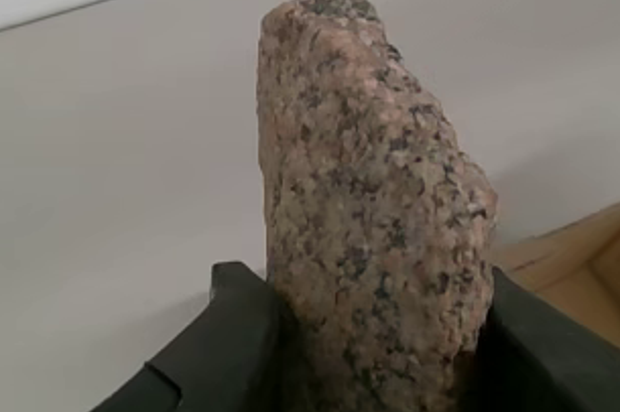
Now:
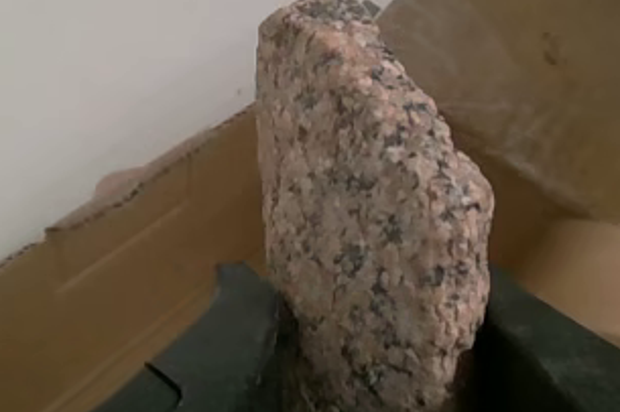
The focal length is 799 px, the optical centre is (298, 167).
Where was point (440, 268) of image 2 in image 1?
moved
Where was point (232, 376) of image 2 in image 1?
on the gripper
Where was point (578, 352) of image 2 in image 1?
on the gripper
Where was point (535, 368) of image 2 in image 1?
on the gripper
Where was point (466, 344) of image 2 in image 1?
on the gripper
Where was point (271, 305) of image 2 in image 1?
on the gripper
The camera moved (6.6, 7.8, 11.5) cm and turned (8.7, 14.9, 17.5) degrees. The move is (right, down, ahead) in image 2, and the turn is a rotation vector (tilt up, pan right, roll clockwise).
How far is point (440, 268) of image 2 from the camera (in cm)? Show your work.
Same point in image 1: it moved, so can't triangulate
Depth by eye ≈ 8.1 cm
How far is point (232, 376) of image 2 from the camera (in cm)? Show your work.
Same point in image 1: it moves with the camera, so can't triangulate
Depth by eye ≈ 7.2 cm
